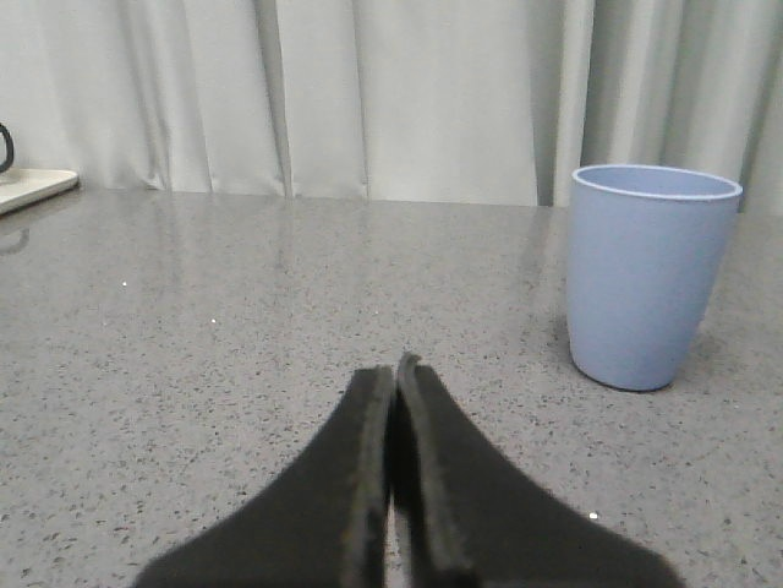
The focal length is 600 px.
Could you tell me how long the blue cup is in the real world? Give it in mm.
It comes to about 122 mm.
